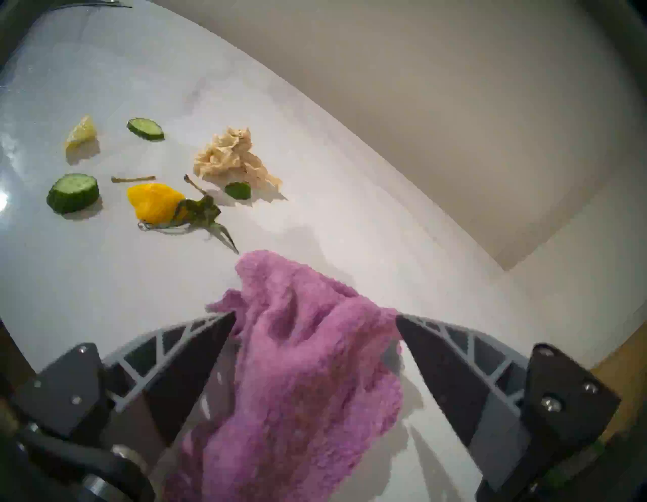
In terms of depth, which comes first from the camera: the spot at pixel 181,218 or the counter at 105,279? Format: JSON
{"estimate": "counter at 105,279"}
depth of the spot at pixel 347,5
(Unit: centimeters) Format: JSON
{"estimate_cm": 69.6}
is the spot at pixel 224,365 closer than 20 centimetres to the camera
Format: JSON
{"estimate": true}
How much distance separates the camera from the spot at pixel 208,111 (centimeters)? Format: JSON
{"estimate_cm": 27.4}
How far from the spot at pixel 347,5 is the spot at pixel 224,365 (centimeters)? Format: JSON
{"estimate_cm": 106.4}
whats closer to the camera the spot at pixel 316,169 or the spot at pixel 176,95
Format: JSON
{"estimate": "spot at pixel 176,95"}
